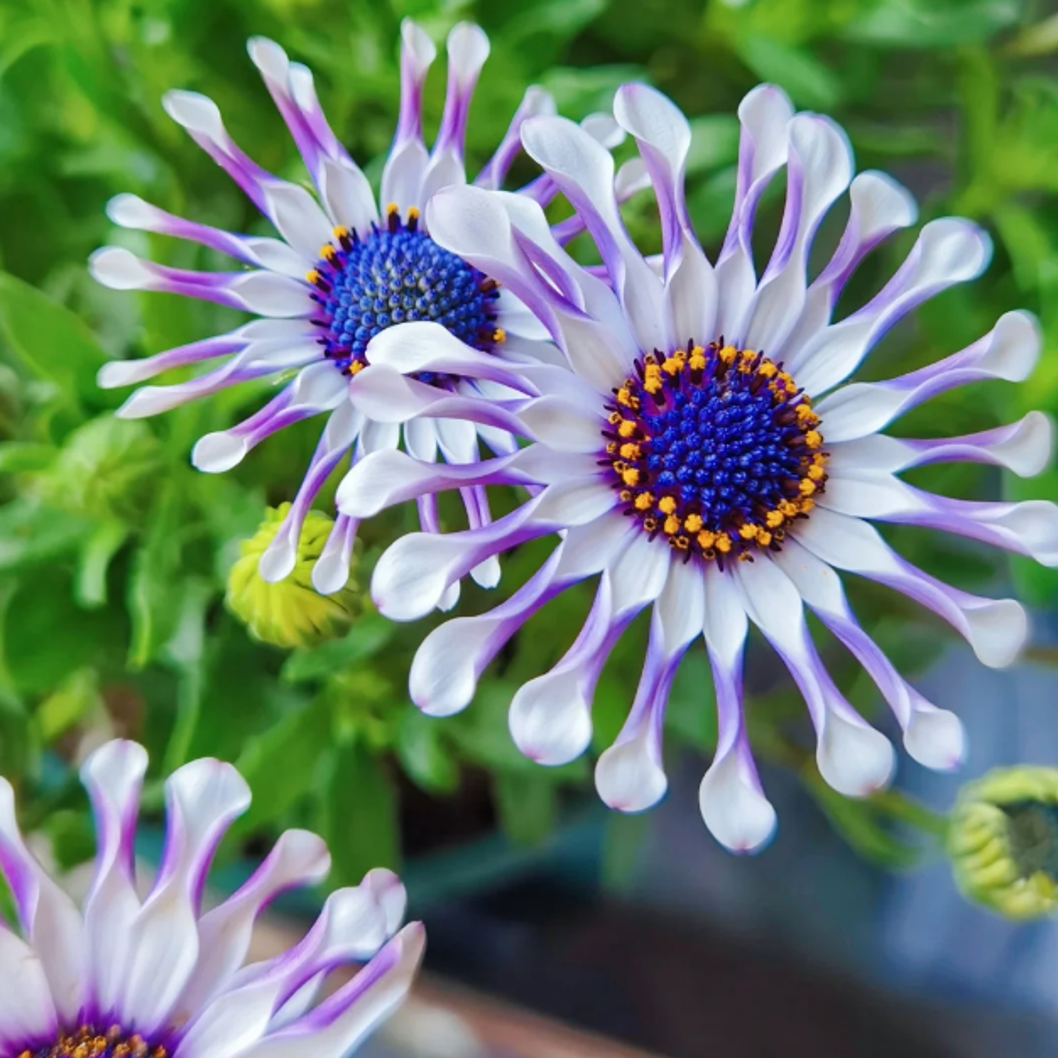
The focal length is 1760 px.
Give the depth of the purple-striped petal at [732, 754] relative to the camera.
5.1 in
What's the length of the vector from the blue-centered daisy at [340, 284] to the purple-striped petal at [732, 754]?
2.0 in
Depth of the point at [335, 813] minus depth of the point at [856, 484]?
1.4 in
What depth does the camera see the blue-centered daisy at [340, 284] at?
5.7 in
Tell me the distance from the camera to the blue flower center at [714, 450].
5.6 in
